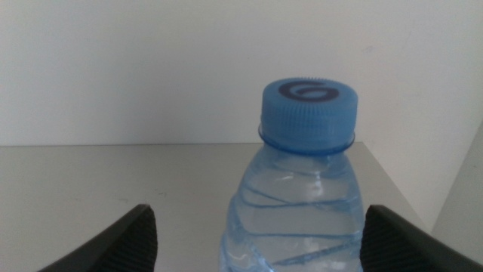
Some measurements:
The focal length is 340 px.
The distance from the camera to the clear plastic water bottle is 308 mm.
